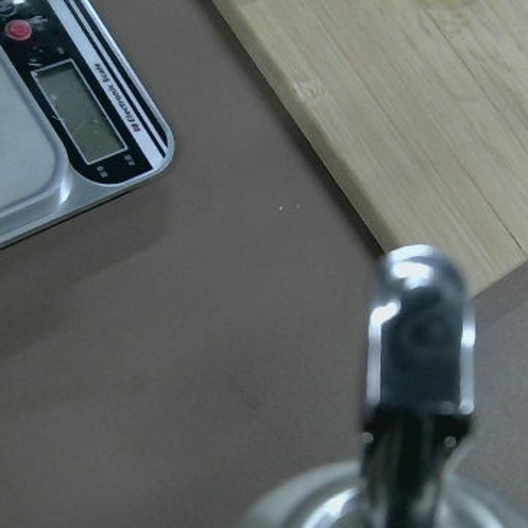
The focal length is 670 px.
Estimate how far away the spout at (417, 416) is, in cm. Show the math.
Real span ~ 1.9 cm
Edges: (363, 414), (470, 419)
Apparent span = sqrt((470 - 363)**2 + (419 - 414)**2) = 107 px
Depth = focal length * real span / apparent span = 670 * 1.9 / 107 = 11.9 cm
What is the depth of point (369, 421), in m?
0.12
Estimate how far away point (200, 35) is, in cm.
37.4
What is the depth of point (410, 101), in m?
0.38
